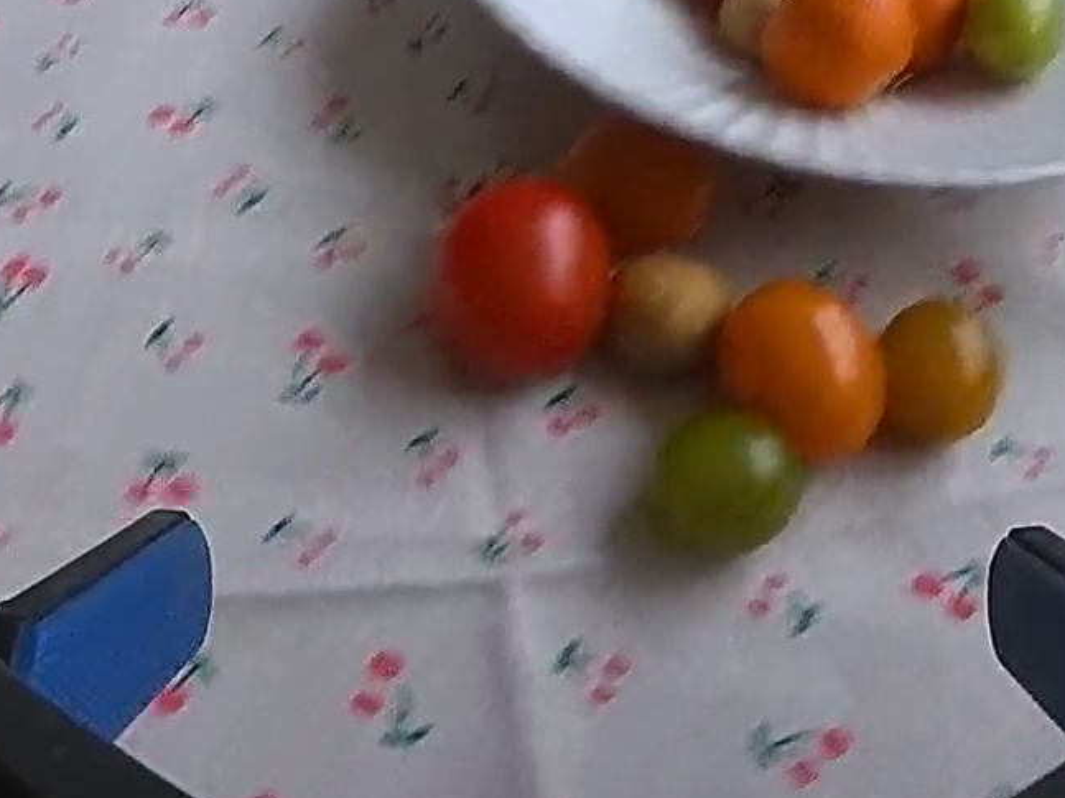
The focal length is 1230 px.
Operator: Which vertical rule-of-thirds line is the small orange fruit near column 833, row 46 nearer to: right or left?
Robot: right
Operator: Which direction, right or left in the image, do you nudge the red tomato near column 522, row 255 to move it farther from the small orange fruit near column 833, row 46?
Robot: left
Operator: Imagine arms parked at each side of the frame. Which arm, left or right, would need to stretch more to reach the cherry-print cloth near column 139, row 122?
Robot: right
